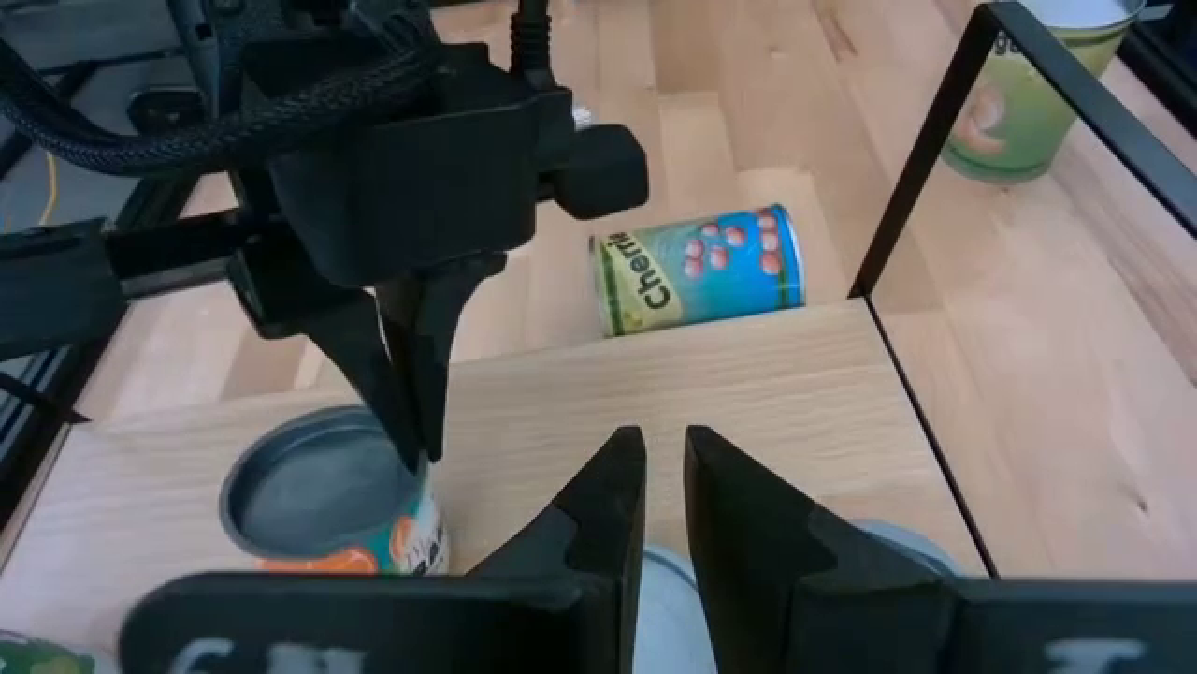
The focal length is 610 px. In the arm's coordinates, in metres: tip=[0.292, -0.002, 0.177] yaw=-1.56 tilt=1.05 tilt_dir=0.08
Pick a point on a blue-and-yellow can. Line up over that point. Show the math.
Blue-and-yellow can: at (694, 268)
Spot straight below the gripper: (675, 596)
Error right in the image ≈ 0.020 m
Error up in the image ≈ 0.157 m
Image right, in the arm's axes = (cos(yaw), sin(yaw)) = (cos(-1.56), sin(-1.56)) = (0.011, -1.000)
Image up, in the arm's axes = (-sin(yaw), cos(yaw)) = (1.000, 0.011)
Move = error right · image right + error up · image up = 0.020 · (0.011, -1.000) + 0.157 · (1.000, 0.011) = (0.157, -0.018) m
Goal = tip + move = (0.292, -0.002) + (0.157, -0.018) = (0.449, -0.020) m
Length of the move = √(0.157² + (-0.018)²) = 0.158 m
Already lined up (within 0.02 m)? 0.158 ≥ 0.02, so no
